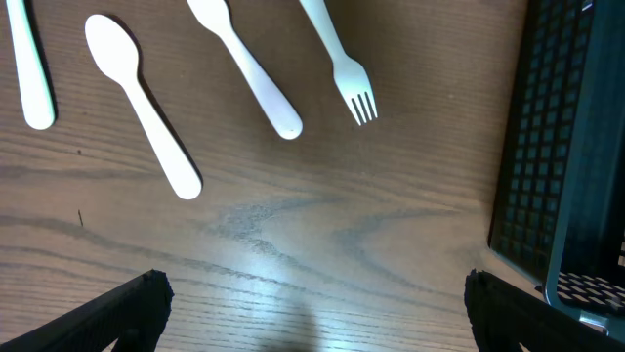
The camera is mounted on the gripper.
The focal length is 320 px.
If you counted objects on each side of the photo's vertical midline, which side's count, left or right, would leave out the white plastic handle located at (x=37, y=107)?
Right.
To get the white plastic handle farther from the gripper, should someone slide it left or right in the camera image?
Left.
